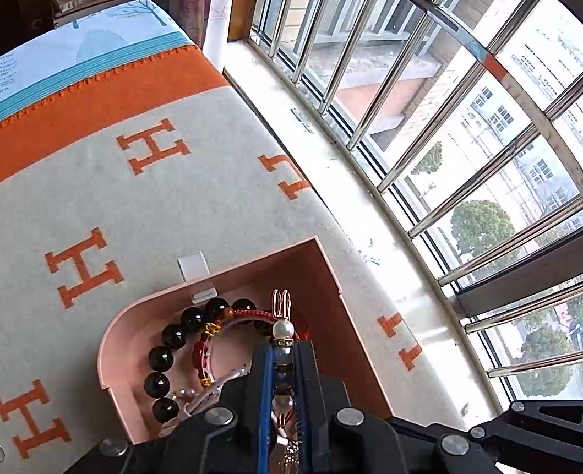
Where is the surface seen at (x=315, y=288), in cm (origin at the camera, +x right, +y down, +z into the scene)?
(1.4, 3.0, 19.6)

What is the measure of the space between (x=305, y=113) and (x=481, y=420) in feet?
2.683

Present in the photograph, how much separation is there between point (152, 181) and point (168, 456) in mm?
208

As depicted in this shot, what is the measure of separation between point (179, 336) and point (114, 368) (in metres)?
0.044

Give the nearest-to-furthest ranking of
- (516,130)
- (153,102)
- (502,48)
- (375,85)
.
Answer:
(153,102) < (502,48) < (516,130) < (375,85)

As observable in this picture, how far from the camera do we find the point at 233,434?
7.3 cm

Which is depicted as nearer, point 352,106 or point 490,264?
point 490,264

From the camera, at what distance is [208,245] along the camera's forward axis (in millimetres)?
223

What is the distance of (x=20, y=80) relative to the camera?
0.248m

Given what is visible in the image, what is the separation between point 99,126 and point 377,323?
0.271 metres

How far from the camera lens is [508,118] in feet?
1.308

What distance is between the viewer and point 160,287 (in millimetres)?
205

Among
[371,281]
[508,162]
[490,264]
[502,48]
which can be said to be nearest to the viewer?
[371,281]

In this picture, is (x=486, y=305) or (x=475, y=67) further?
(x=486, y=305)

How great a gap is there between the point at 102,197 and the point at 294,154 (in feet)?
1.814

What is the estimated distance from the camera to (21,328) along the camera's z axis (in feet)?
0.550

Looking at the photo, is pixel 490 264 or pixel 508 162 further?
pixel 490 264

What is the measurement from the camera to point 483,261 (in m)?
0.541

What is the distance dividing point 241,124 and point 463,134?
0.398m

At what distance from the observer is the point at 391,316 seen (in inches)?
9.15

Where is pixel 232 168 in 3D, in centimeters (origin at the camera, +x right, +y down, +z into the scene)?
(-4.4, -5.3, 25.2)

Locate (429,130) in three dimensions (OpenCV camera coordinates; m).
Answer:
(0.240, -0.189, 0.537)

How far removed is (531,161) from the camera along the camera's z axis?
1.294 feet
